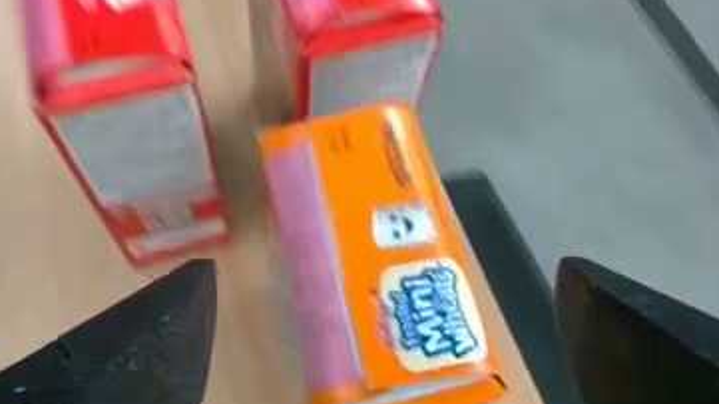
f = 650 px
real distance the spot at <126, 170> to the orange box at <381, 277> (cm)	9
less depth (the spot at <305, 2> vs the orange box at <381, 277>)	orange box at <381, 277>
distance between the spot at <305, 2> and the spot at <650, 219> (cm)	139
